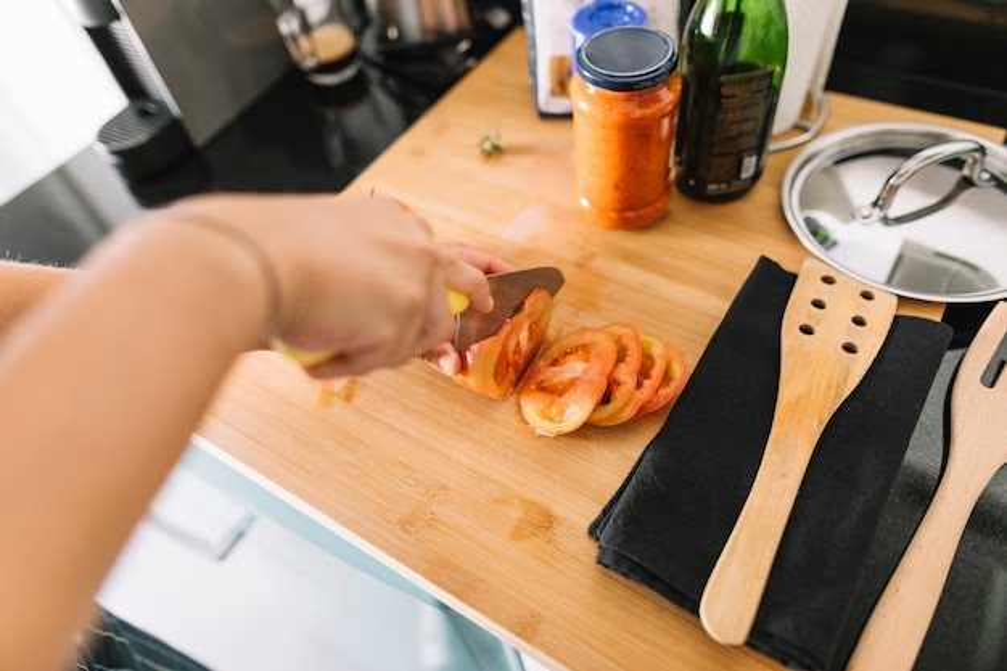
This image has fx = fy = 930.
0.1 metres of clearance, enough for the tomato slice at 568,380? yep
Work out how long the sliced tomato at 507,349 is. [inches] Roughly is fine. 3 inches
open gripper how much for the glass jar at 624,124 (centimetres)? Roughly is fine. 7 centimetres
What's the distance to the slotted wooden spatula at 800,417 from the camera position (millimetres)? 548 millimetres
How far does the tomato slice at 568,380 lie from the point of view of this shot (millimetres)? 584 millimetres
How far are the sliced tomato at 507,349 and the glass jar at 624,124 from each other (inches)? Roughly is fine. 7 inches
